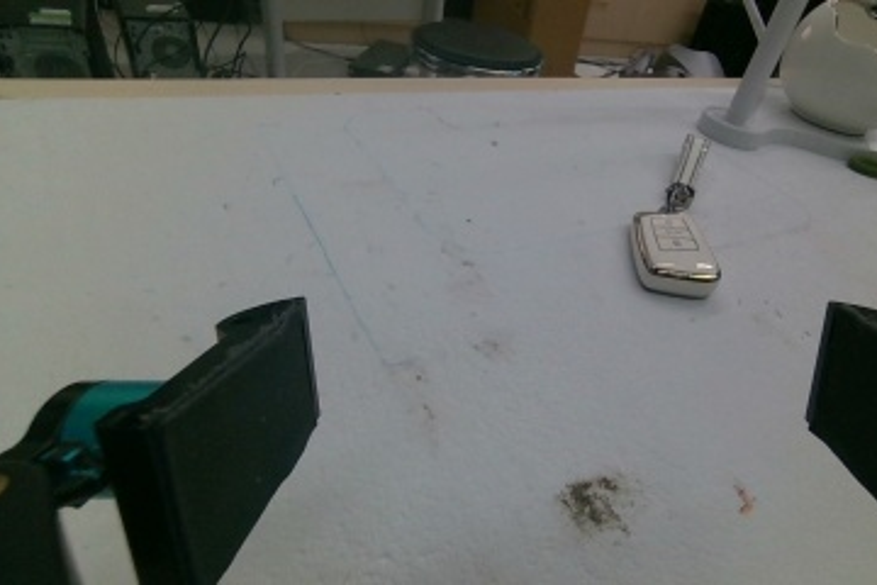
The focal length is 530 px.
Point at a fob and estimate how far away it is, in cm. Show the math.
Pixel: (676, 262)
Endpoints: (634, 254), (712, 254)
Size in the image = 712 - 634 = 78 px
Physical size ~ 4.1 cm
Distance = focal length * physical size / size in the image = 530 * 4.1 / 78 = 27.9 cm
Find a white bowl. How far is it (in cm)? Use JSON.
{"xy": [858, 79], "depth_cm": 45.7}
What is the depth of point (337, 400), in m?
0.184
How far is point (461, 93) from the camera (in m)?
0.434
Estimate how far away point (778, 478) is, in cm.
19.4
